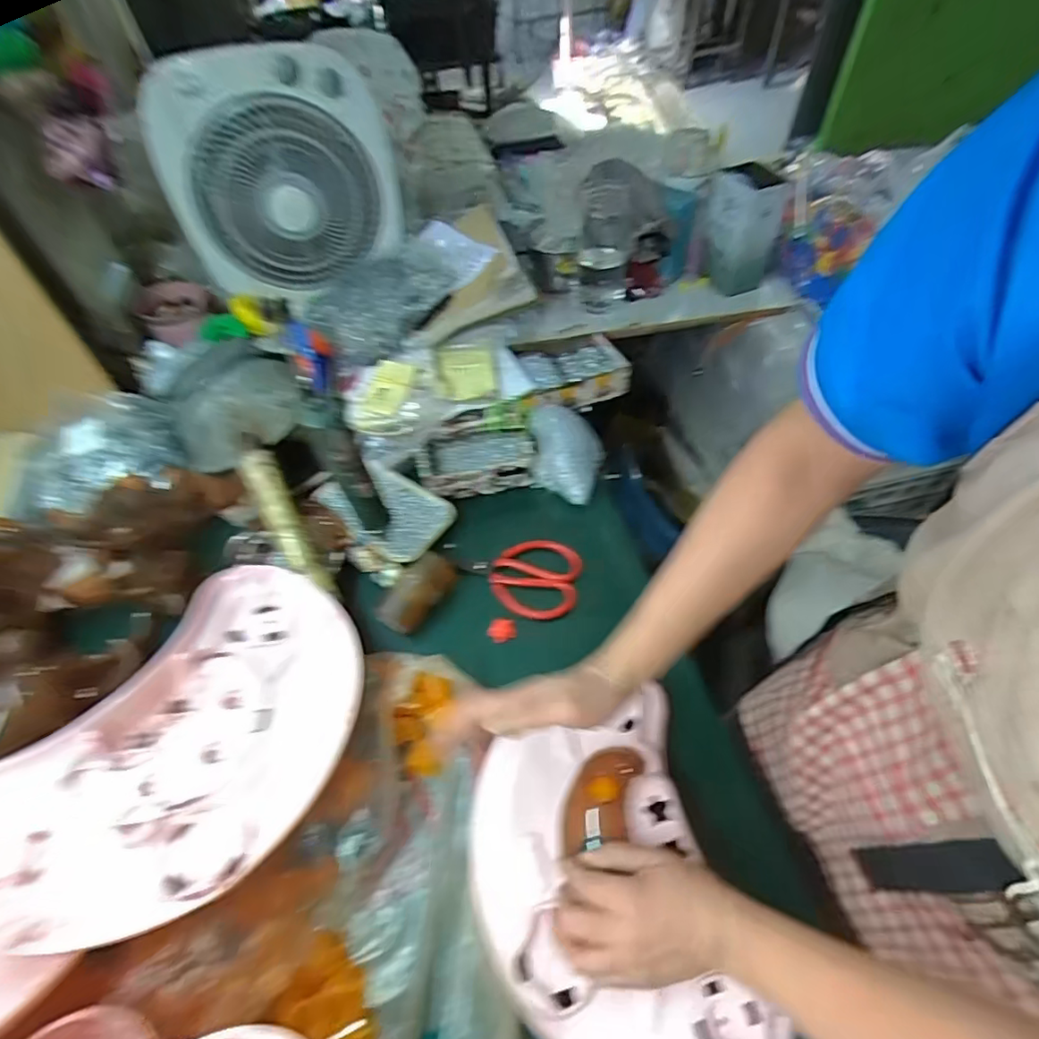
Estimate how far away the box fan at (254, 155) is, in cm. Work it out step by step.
Edge pixels: (151, 167), (397, 167)
Physical size ≈ 38.0 cm
Size in pixels = 397 - 151 = 246 px
Focal length ≈ 560 px
Distance = focal length · physical size / size in pixels = 560 · 38.0 / 246 = 86.5 cm
